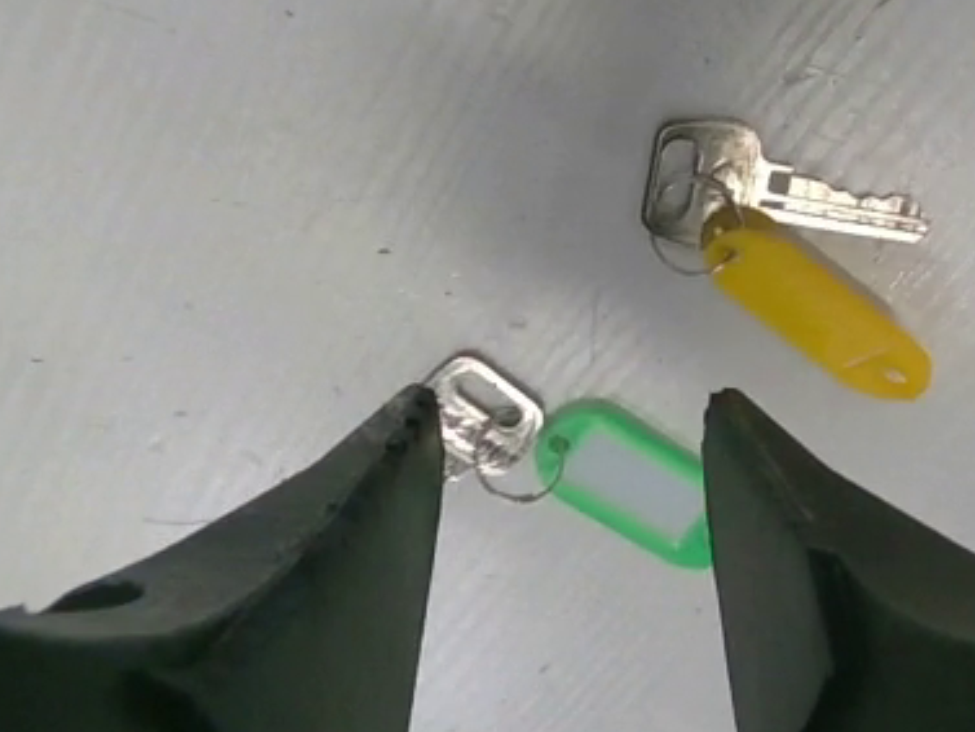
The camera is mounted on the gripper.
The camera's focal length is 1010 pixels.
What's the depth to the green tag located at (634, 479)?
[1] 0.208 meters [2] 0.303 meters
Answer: 1
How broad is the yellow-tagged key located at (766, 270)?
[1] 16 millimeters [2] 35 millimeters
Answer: 1
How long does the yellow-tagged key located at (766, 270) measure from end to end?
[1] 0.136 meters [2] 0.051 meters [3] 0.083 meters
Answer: 2
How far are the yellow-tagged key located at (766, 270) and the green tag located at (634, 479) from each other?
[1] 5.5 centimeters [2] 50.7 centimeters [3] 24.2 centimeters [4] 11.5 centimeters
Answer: 1
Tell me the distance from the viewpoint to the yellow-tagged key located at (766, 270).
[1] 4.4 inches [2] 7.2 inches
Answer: 2
